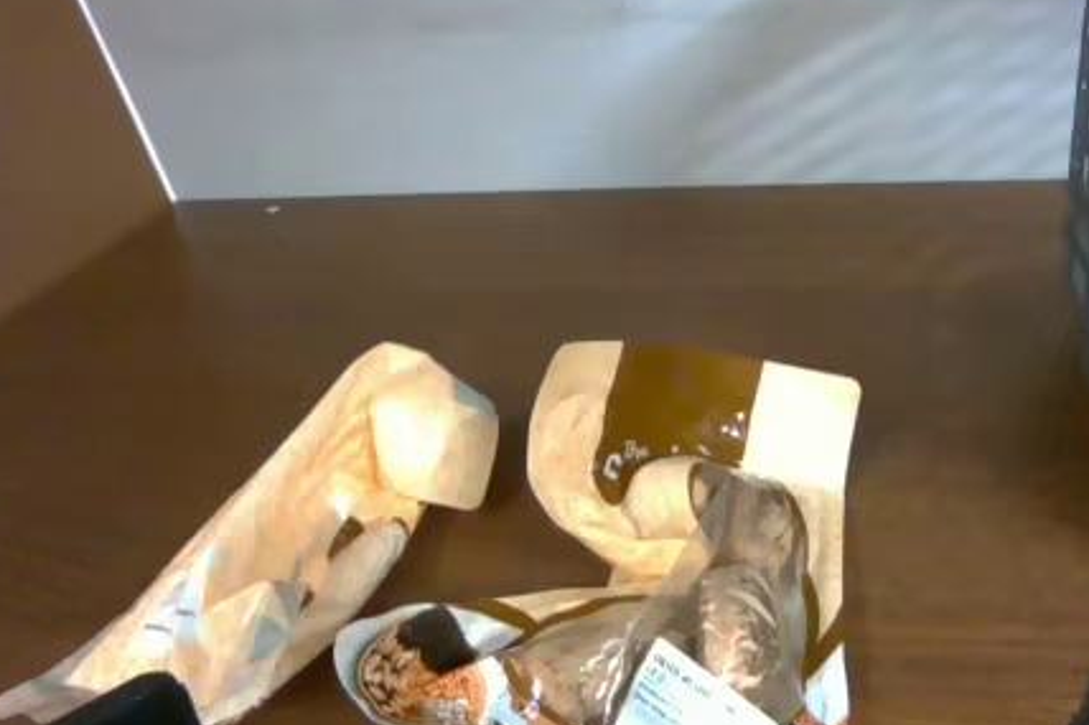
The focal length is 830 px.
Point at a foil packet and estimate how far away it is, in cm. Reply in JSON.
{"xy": [263, 586], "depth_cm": 25.0}
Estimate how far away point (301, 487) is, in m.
0.318
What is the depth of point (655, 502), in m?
0.293
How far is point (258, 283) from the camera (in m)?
0.551
